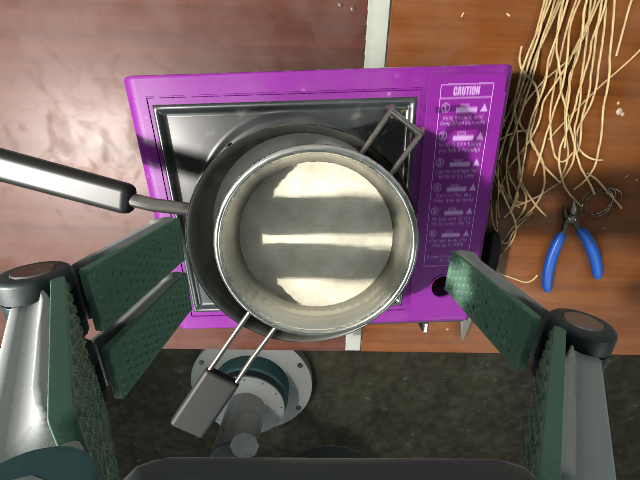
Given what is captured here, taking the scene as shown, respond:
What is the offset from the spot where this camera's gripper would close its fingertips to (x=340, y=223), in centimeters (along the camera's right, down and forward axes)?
(1.7, -3.1, 4.8)

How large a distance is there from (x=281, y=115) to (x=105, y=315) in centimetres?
20.7

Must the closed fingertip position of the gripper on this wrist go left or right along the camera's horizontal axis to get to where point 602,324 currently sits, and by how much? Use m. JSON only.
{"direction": "right", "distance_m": 0.103}

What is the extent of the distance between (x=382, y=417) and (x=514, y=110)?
1586 mm

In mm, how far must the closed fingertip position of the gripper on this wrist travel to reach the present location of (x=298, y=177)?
73

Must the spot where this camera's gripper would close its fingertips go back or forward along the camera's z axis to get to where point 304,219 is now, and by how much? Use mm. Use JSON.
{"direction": "forward", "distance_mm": 47}

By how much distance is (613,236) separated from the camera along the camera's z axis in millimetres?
386

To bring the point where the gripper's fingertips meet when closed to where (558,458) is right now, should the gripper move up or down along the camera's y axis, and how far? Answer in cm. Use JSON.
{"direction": "down", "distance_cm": 2.8}

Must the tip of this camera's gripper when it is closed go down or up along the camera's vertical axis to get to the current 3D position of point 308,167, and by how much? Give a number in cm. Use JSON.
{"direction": "up", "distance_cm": 6.9}

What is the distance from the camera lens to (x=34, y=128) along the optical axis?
33.4 centimetres

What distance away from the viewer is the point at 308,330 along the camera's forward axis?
0.224 meters

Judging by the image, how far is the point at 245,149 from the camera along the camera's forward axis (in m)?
0.218

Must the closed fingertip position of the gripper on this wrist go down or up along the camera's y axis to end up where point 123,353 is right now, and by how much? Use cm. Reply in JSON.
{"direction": "down", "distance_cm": 2.9}

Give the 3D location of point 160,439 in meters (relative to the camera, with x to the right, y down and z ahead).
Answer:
(-0.835, 1.045, 1.542)

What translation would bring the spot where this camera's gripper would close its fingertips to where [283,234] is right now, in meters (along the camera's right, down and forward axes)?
(-0.027, -0.022, 0.050)

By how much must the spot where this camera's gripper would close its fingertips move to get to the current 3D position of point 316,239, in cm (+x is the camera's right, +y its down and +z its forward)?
(-0.1, -1.8, 5.3)

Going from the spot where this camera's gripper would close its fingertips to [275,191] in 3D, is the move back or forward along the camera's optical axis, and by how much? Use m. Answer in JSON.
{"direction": "forward", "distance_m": 0.037}

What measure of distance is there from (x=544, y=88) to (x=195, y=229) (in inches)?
14.97

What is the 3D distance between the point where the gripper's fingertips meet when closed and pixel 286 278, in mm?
68

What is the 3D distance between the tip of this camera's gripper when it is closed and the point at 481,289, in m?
0.086
